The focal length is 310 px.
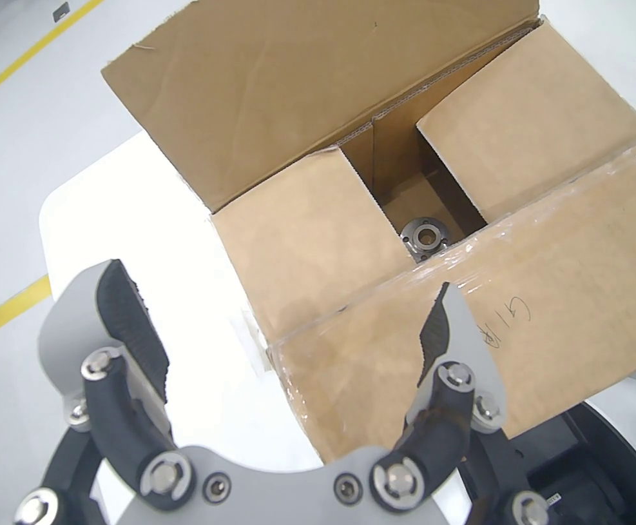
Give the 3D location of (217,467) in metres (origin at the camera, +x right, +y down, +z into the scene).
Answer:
(-0.020, 0.042, 0.059)

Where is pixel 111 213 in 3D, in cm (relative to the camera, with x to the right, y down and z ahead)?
(-33.6, -8.0, 46.5)

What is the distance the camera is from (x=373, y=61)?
0.756 feet

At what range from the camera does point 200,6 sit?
0.18 metres

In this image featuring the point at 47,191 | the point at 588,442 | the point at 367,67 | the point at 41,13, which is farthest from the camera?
the point at 41,13

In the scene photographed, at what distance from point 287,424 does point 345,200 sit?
27.6 cm

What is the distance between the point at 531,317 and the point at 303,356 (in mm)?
149

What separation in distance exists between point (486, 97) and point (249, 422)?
41.4 centimetres

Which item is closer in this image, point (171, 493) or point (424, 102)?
point (171, 493)

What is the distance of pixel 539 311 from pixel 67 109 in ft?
6.48

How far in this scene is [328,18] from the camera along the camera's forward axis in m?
0.21

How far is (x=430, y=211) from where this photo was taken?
0.39 meters

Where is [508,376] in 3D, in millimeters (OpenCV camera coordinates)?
(117, 71, 196)

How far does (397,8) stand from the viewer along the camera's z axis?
0.706 ft

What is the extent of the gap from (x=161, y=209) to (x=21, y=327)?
1.29m

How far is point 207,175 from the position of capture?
0.24 metres

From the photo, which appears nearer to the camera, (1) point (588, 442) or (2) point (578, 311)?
(2) point (578, 311)

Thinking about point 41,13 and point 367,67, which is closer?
point 367,67

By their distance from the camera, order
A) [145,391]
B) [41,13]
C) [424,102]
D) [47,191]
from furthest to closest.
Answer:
[41,13]
[47,191]
[424,102]
[145,391]

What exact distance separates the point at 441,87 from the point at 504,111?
0.05m

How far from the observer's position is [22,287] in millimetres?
1189

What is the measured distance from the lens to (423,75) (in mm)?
248

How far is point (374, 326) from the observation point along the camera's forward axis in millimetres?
215
